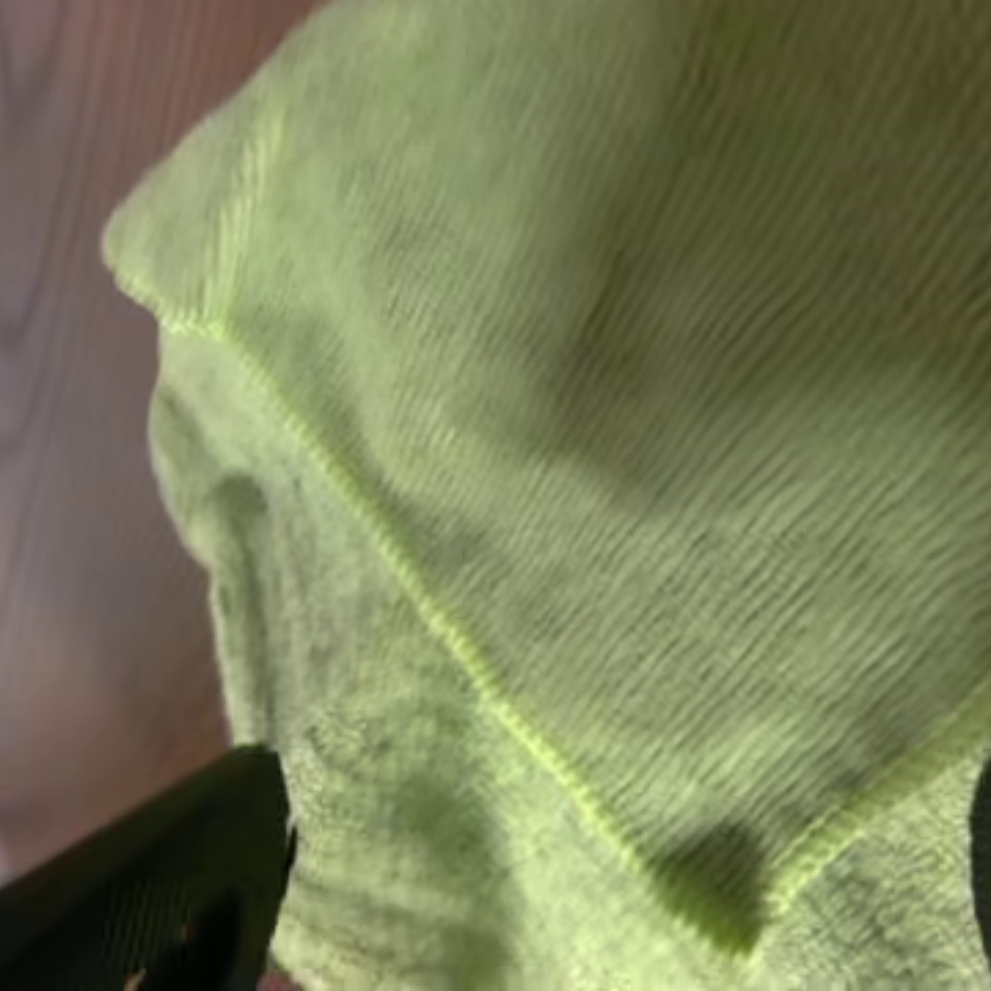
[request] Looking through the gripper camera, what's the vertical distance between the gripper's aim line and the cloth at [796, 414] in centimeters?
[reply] Up by 3.4 cm
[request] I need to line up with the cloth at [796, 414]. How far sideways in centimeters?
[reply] Right by 2.2 cm
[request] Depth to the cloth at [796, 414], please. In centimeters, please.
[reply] ~11.1 cm
